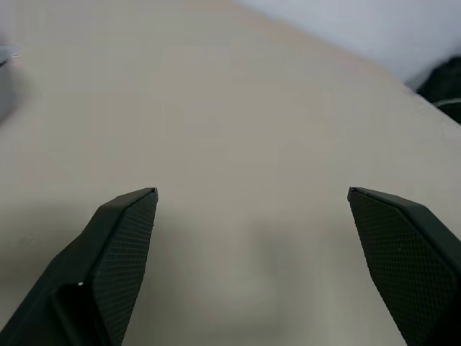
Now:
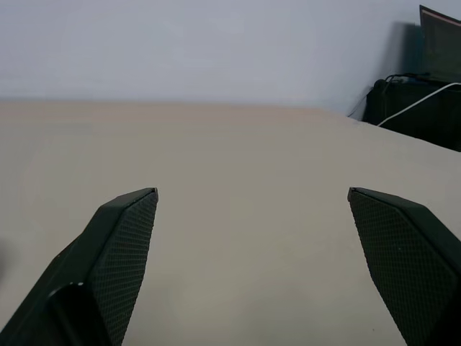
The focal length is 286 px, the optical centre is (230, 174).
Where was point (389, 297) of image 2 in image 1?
on the gripper
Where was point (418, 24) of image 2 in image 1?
out of view
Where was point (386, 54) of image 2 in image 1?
out of view
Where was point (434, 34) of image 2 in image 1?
out of view
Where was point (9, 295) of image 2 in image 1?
[23, 136]
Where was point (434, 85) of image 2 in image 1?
out of view
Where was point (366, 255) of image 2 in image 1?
on the gripper
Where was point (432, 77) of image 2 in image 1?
out of view
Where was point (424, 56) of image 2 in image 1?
out of view
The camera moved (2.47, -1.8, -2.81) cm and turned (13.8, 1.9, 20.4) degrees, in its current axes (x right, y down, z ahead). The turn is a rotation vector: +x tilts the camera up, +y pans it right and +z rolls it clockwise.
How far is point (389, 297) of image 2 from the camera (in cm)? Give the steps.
Same point in image 1: it moves with the camera, so can't triangulate
Depth ≈ 7.8 cm
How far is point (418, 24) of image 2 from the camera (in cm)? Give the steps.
Same point in image 1: out of view, so can't triangulate
Depth ≈ 84.4 cm
